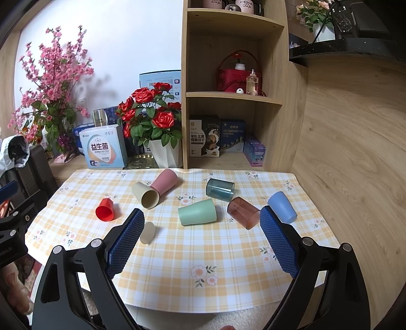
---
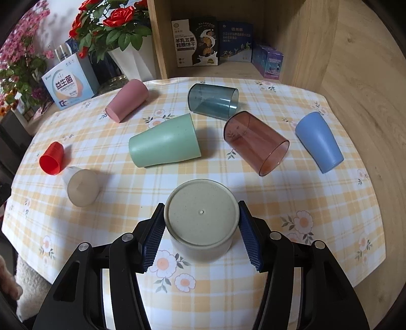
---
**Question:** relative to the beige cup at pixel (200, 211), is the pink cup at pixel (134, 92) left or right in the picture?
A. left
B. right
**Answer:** A

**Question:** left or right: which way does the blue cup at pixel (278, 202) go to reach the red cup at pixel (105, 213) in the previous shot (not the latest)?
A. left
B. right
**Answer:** A

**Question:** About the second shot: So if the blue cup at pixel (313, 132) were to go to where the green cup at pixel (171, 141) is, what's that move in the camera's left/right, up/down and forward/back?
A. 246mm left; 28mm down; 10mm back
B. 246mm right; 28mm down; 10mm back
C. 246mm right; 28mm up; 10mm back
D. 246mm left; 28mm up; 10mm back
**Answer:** A

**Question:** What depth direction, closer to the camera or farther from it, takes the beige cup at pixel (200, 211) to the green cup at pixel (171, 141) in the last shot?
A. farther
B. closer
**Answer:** A

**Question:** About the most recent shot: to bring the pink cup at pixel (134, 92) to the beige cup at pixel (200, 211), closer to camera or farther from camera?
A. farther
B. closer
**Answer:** B

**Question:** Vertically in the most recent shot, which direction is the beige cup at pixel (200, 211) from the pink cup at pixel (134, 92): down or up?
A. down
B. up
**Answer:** A

